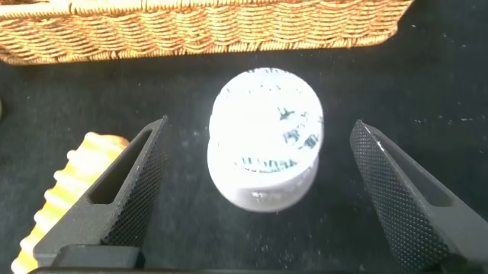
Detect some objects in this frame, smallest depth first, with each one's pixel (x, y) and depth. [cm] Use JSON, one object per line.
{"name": "yellow wavy object", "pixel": [96, 152], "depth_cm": 18.5}
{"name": "wicker basket", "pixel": [32, 31], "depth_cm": 20.1}

